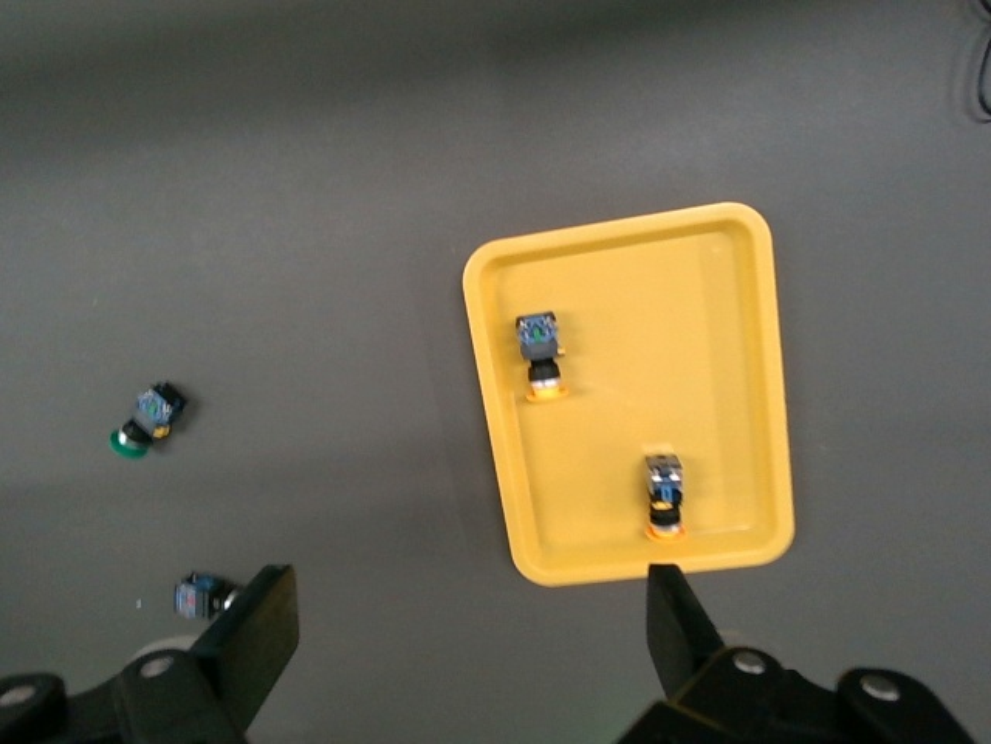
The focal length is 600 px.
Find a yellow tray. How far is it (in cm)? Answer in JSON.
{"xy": [661, 301], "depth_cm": 54.3}
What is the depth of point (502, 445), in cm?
56.1
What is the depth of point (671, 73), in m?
0.504
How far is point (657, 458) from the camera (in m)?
0.569
